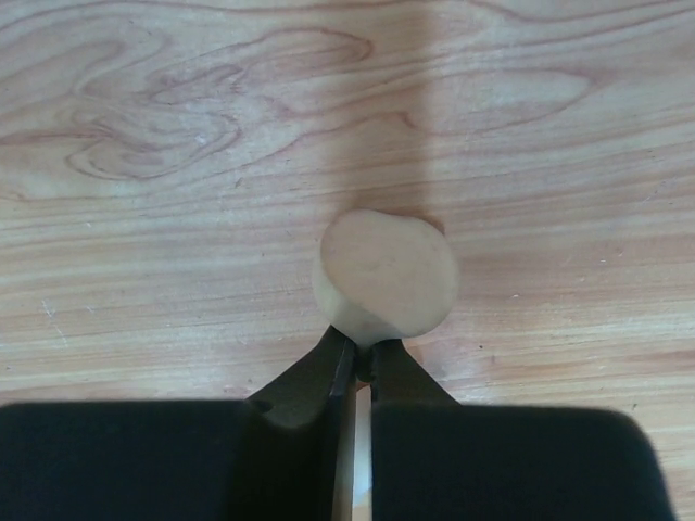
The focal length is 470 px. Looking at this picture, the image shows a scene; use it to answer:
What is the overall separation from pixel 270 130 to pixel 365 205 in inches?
1.24

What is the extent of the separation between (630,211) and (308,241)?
92 mm

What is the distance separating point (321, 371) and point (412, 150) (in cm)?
6.0

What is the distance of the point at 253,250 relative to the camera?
0.458 feet

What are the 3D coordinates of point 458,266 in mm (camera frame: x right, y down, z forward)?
(33, 2, 138)

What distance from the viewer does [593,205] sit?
0.124 m

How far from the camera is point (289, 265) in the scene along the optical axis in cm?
14.3

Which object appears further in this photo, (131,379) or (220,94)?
(131,379)

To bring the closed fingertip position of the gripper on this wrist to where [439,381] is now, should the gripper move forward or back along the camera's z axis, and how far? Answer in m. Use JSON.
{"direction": "forward", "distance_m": 0.024}

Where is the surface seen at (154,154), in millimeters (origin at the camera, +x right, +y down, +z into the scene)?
(-49, -27, 122)

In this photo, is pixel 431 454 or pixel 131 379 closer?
pixel 431 454

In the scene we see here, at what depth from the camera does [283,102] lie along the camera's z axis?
112 mm

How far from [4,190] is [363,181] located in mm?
96

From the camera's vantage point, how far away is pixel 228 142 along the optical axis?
11.9cm

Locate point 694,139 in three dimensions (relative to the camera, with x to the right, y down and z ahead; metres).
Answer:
(0.088, -0.031, 0.111)

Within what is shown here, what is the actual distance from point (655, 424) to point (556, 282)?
101 millimetres

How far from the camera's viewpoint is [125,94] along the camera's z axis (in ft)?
0.371

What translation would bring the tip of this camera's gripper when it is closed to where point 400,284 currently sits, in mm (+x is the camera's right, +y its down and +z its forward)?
(7, -13, -34)

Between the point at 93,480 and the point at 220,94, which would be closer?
the point at 93,480

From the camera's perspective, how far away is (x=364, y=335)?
114 mm

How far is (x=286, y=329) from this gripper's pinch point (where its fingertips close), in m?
0.029

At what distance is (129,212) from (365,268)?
0.224 feet

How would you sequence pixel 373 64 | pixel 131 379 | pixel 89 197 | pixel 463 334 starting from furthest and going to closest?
1. pixel 131 379
2. pixel 463 334
3. pixel 89 197
4. pixel 373 64

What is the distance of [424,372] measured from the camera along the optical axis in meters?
0.091

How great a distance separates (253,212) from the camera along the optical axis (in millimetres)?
131

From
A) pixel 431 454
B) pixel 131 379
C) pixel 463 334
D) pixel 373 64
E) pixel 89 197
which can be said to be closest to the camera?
pixel 431 454

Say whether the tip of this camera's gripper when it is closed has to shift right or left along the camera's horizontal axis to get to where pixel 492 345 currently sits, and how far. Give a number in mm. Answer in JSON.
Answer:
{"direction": "right", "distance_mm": 45}
